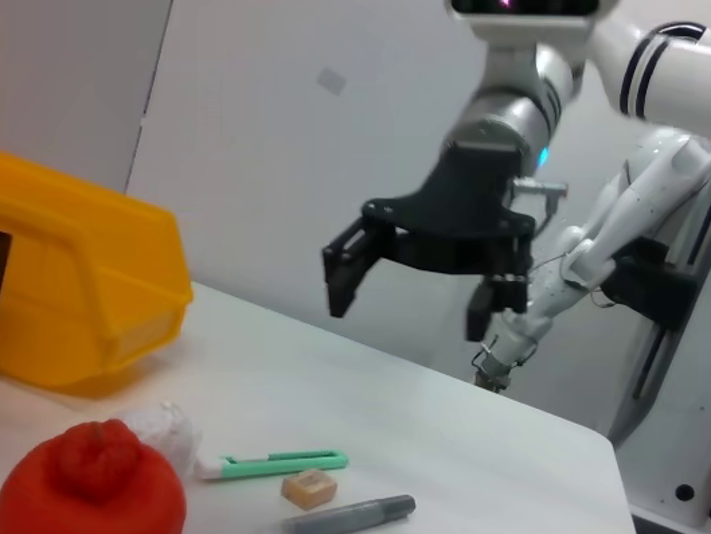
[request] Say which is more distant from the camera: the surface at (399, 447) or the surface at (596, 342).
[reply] That would be the surface at (596, 342).
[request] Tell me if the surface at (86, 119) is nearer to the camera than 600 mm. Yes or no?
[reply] no
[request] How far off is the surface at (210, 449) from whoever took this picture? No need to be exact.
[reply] The camera is 539 mm from the surface at (210, 449).
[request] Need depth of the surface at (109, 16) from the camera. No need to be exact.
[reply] Looks like 799 mm.
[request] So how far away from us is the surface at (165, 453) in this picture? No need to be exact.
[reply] Estimated at 450 mm.
